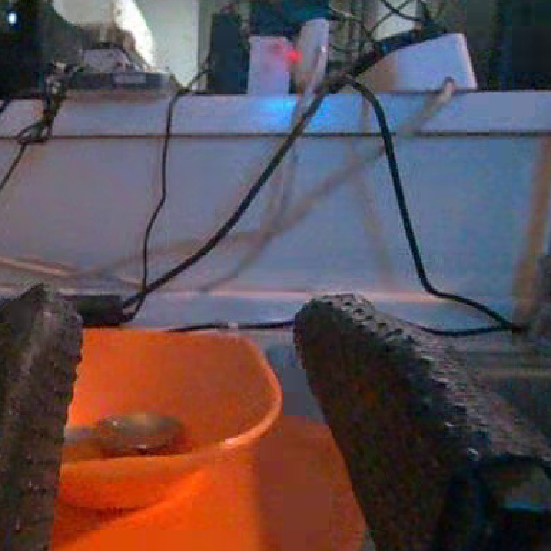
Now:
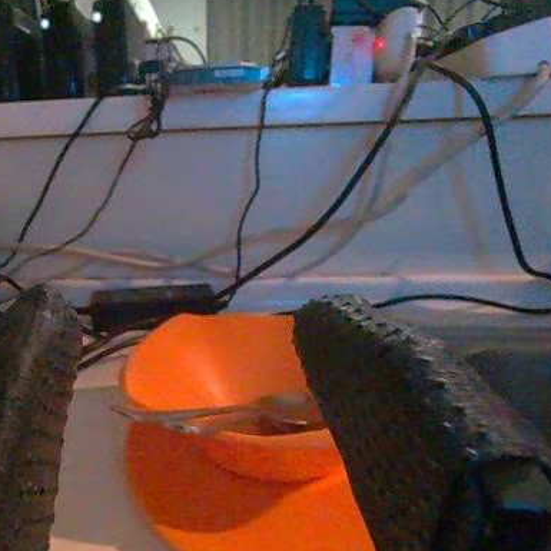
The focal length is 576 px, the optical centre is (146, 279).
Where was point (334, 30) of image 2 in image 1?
[252, 40]
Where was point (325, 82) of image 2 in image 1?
[242, 92]
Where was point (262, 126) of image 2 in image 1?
[168, 135]
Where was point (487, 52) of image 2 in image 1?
[396, 67]
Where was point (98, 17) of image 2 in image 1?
[13, 20]
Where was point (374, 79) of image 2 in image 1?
[291, 90]
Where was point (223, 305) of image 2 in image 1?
[130, 316]
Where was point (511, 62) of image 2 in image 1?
[418, 78]
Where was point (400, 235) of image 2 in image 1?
[308, 250]
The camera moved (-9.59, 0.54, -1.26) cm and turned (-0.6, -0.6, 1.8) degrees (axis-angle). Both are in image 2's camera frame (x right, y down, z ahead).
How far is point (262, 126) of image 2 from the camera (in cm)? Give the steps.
Same point in image 1: (168, 135)
Lens distortion: small
Corrected for the turn = (168, 135) rotated by (0.6, 0.6, -1.8) degrees = (169, 128)
Parallax in x = 169 - 262 = -93 px
Pixels from centre = 169 - 146 = 23 px
Depth = (focal length · move right - pixels from centre · move ahead) / parallax = (576 · (-9.59) - 23 · (-1.26)) / (-93) = (-5523.84 - (-28.98)) / (-93) = -5494.86 / (-93) = 59.1 cm
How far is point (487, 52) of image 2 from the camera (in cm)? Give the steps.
Same point in image 1: (396, 67)
Lens distortion: too large to triangulate
Depth by eye ≈ 53.5 cm
